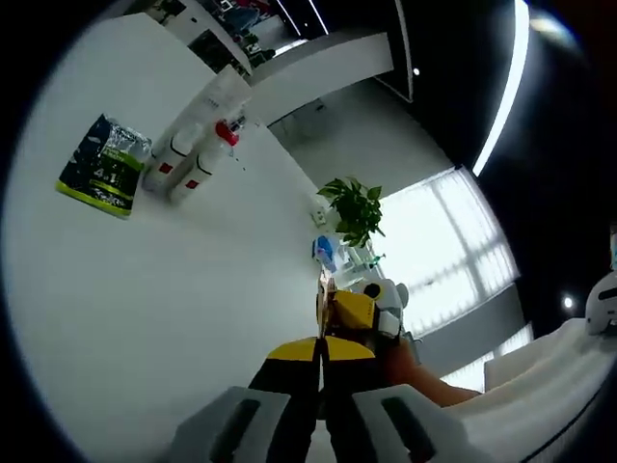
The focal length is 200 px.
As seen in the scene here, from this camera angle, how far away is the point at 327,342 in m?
0.100

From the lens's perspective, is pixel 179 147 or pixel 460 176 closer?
pixel 179 147

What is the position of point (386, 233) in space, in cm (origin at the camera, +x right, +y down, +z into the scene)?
(82.0, -13.0, 234.5)

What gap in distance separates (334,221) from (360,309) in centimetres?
87.4

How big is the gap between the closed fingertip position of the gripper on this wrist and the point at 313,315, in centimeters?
42.8

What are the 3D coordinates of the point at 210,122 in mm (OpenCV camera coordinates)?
(-131, -150, 190)

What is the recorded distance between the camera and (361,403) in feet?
0.163

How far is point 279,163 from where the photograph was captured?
886 millimetres

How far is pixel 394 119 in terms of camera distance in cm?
256.9

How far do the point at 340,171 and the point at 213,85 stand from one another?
2.689 m

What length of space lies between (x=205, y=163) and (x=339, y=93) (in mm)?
3868

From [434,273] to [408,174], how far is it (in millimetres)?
1303

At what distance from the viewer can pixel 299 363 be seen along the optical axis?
80mm

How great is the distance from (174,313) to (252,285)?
17.4 centimetres

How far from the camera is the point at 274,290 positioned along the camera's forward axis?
40.9 cm

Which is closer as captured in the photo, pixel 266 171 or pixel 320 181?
pixel 266 171

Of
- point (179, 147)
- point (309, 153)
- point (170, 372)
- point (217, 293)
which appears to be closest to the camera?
point (170, 372)

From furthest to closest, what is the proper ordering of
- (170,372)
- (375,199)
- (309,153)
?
1. (309,153)
2. (375,199)
3. (170,372)

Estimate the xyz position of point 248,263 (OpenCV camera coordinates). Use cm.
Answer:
(-13.0, 3.6, 36.6)

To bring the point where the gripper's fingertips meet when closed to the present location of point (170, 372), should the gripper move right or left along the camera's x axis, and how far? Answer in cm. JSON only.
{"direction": "left", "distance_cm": 14.8}

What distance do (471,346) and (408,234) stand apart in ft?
5.444

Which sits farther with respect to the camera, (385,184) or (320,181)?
(320,181)

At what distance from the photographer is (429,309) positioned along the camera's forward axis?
2.007 metres

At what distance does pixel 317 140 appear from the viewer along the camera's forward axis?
113.22 inches

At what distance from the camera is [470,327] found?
5.806ft

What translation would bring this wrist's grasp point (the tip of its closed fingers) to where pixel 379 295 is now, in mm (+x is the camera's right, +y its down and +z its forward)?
(82, 15, 126)

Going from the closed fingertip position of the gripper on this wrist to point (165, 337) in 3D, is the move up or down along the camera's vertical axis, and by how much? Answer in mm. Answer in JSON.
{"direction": "down", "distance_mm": 47}
